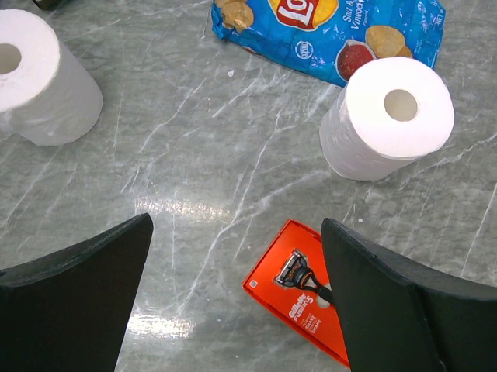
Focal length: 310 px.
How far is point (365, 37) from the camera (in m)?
0.396
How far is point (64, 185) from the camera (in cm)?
37.2
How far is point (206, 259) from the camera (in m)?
0.361
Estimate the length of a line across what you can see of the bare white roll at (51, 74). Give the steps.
Actual size: about 12.9 cm
Opposite edges: (51, 29), (51, 144)
Size in pixels = 144 - 29 = 115 px
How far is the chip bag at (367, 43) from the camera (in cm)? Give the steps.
Actual size: about 27.2 cm
Opposite edges: (235, 43), (440, 43)
Size in pixels = 440 - 235 = 205 px
Depth = focal length * actual size / size in pixels = 310 * 27.2 / 205 = 41.1 cm
